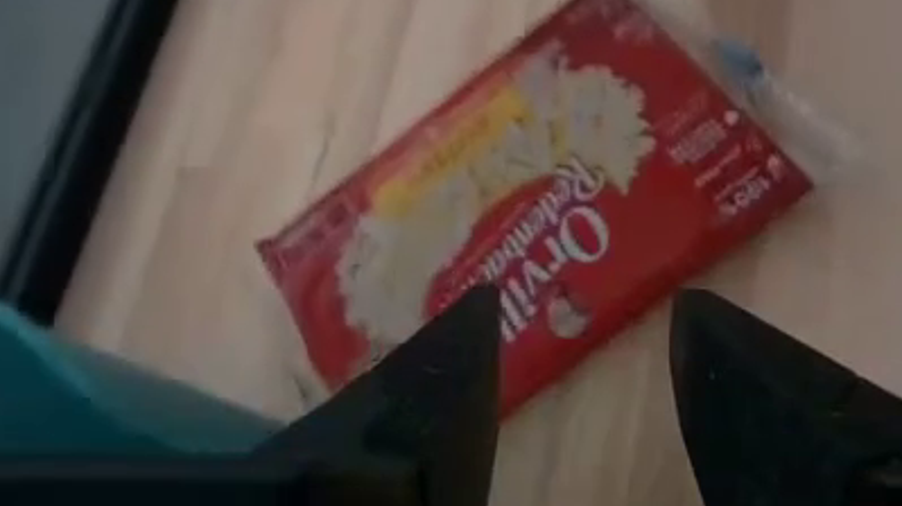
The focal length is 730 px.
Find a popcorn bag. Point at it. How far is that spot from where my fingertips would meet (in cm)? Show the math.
Where the fingertips would meet: at (598, 325), depth ≈ 11.0 cm
Popcorn bag: at (548, 224), depth ≈ 22.7 cm
Ahead = object depth - fingertip depth = 22.7 - 11.0 = 11.7 cm
Right of the fingertips ≈ -0.5 cm
Down from the fingertips ≈ -1.1 cm
Straight-line distance = √(ahead² + right² + down²) = √(11.7² + (-0.5)² + (-1.1)²) = 11.8 cm
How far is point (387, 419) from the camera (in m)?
0.065
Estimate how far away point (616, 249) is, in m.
0.217
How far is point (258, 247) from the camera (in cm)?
26.4
